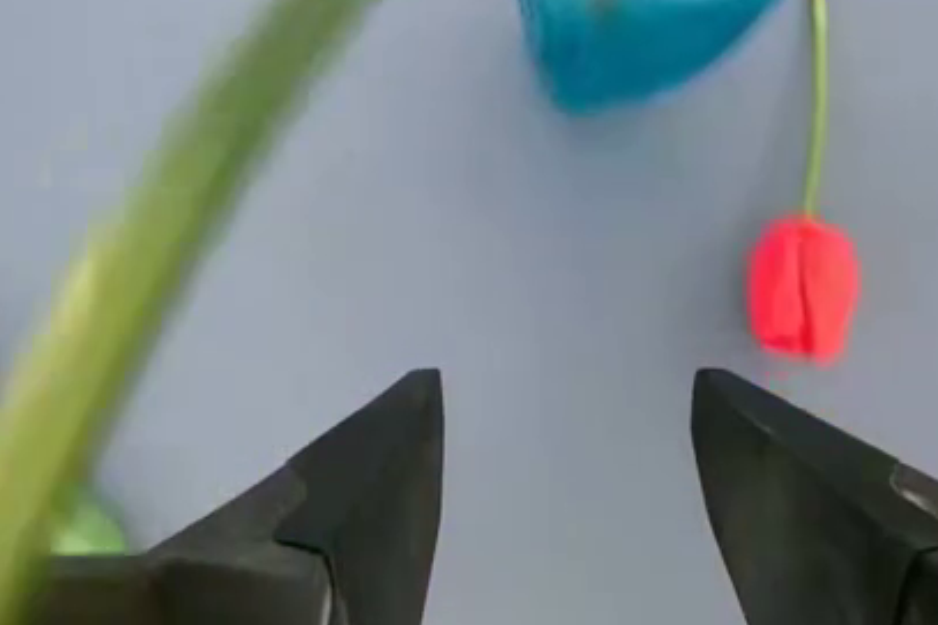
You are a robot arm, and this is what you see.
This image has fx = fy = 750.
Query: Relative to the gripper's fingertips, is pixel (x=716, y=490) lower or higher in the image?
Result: lower
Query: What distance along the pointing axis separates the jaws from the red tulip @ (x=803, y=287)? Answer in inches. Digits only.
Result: 5.4
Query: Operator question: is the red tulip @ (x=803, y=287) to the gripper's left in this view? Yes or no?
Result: no
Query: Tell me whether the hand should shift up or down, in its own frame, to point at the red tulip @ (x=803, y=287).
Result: down
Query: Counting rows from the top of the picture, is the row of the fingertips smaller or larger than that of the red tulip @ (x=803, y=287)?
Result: larger
